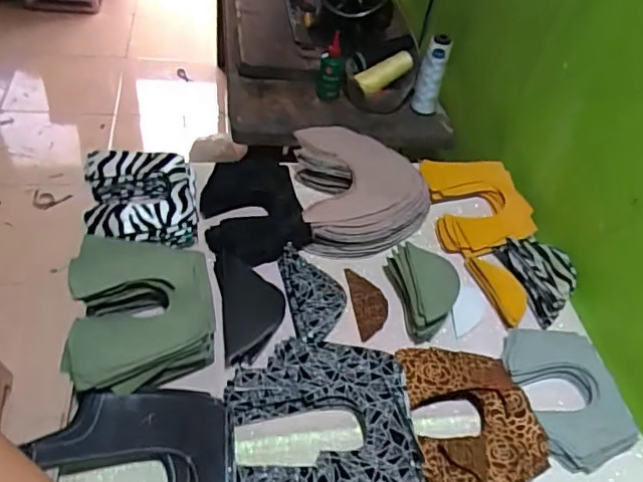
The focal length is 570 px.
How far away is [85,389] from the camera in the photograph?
1.789 feet

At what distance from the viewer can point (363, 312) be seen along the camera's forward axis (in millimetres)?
693

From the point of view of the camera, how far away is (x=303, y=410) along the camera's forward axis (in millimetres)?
595

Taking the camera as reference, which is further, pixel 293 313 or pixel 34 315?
pixel 34 315

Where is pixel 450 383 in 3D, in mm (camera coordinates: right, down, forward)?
(139, 153, 609)

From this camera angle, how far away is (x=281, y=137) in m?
0.932

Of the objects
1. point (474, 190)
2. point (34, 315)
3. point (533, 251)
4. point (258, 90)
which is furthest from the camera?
point (34, 315)

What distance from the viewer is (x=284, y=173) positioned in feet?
2.648

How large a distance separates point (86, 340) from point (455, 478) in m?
0.386

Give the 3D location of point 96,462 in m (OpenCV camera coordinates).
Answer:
(-0.207, 0.204, 0.522)

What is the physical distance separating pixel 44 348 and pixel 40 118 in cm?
111.6

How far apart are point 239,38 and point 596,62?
2.241ft

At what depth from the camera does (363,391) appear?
1.922 feet

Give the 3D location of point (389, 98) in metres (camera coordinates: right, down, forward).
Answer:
(0.116, -0.244, 0.973)

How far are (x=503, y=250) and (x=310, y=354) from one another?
0.316m

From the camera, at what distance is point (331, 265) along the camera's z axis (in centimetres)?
75.8

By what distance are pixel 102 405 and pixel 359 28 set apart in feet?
2.569

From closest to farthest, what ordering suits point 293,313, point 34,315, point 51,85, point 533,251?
point 293,313, point 533,251, point 34,315, point 51,85

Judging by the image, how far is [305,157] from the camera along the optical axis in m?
0.812

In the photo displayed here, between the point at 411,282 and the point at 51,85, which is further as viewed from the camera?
the point at 51,85

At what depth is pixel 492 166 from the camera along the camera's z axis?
0.846 meters

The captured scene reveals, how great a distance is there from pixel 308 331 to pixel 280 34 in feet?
2.116

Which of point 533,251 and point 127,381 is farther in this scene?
point 533,251
